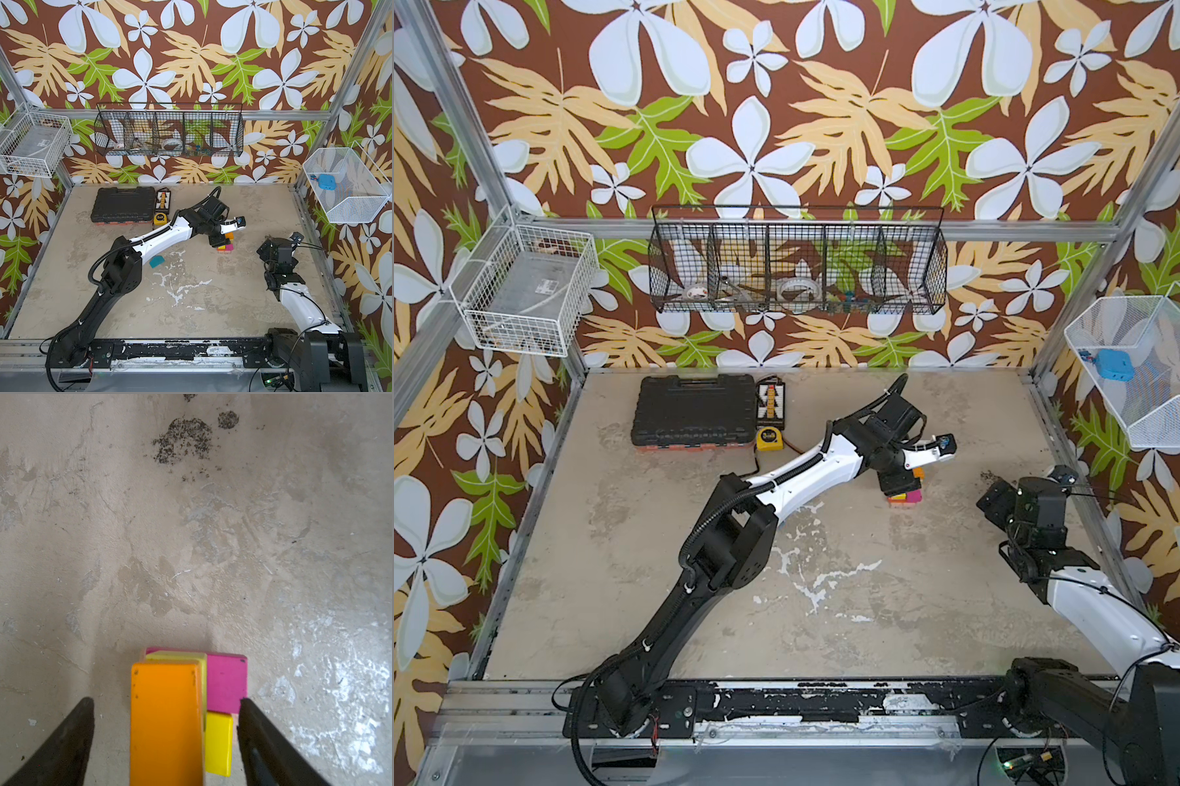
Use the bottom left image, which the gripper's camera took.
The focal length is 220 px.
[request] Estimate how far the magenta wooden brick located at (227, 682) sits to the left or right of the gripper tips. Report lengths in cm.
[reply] Right by 3.6 centimetres
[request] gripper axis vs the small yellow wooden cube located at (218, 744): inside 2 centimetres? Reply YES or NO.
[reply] NO
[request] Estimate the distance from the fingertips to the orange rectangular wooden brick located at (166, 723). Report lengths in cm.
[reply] 0.6 centimetres
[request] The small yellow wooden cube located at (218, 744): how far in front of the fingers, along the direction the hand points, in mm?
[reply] 11 millimetres
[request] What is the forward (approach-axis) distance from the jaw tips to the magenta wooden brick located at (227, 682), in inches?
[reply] 1.1 inches
